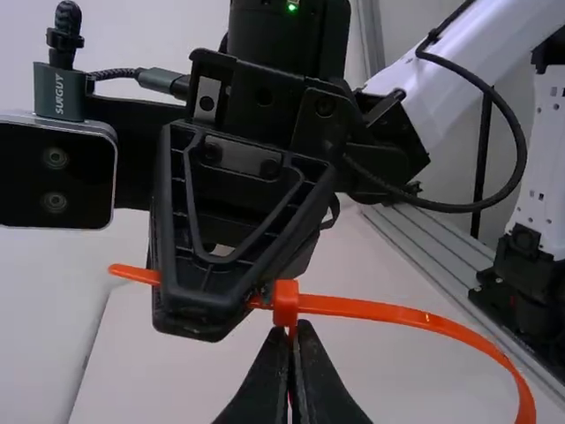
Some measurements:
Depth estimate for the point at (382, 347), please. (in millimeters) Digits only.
552
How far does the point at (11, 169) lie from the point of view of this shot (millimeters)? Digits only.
128
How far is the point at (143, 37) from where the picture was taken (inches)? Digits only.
27.2
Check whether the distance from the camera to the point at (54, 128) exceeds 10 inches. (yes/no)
No.
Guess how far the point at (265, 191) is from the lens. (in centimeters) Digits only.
12.4
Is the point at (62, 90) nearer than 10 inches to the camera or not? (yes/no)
Yes.
